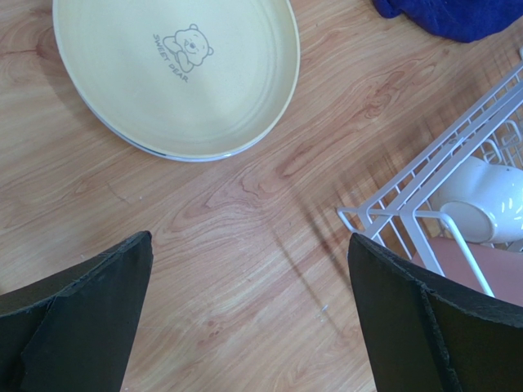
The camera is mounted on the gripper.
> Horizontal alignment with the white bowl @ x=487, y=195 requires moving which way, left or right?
Right
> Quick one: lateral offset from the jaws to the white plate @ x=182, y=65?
6.1 centimeters left
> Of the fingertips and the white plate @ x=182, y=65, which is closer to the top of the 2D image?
The white plate @ x=182, y=65
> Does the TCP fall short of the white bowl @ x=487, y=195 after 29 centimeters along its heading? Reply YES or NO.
NO
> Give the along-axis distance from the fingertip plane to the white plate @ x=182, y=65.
20.0 centimeters
